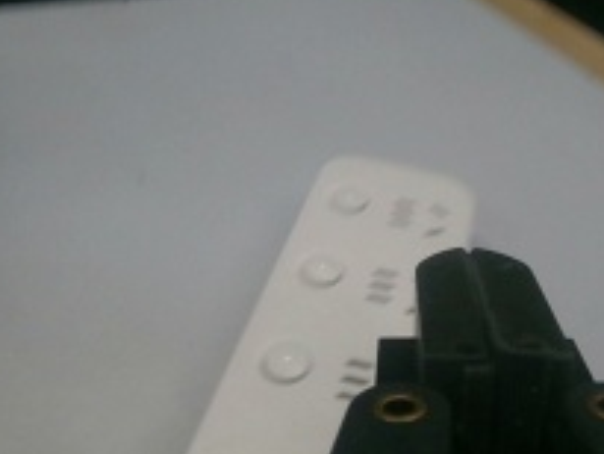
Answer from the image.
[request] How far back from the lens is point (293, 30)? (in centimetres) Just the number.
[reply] 50.1
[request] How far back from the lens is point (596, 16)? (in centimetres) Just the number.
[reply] 150.0
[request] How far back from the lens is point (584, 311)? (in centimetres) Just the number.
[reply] 28.7
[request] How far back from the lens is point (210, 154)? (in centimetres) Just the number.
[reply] 36.2
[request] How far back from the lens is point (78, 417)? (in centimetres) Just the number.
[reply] 23.2
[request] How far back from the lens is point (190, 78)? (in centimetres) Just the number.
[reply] 42.8
